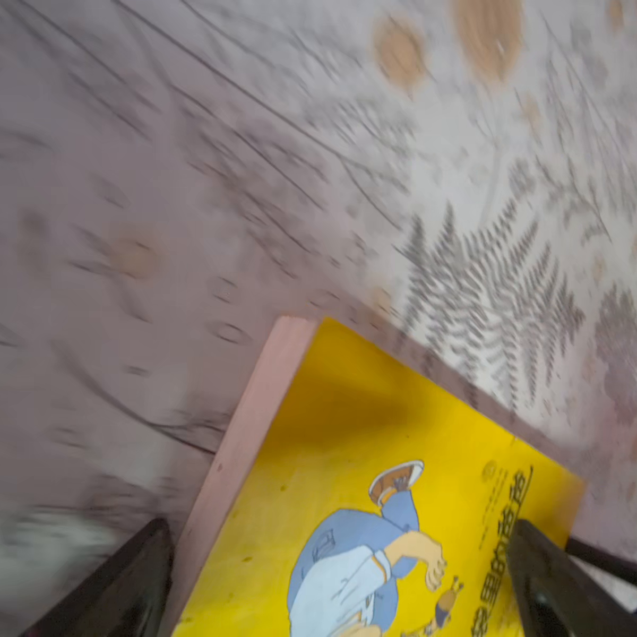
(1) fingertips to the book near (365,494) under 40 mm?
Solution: Yes
